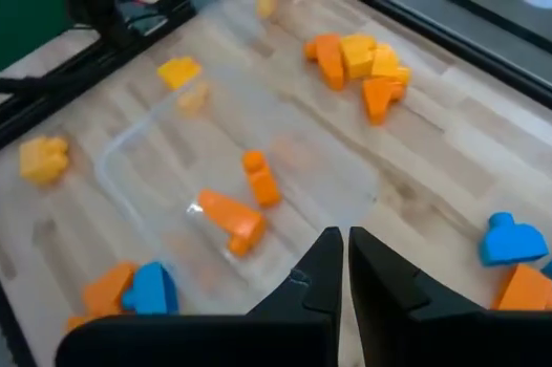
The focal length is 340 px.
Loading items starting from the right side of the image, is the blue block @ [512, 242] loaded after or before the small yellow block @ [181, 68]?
Before
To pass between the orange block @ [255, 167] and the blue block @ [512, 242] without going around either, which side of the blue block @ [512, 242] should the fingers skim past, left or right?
Left
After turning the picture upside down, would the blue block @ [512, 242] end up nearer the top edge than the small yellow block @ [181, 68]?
Yes
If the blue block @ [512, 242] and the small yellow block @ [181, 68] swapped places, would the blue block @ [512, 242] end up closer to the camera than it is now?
No
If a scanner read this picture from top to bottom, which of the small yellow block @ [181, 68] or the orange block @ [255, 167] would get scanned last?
The orange block
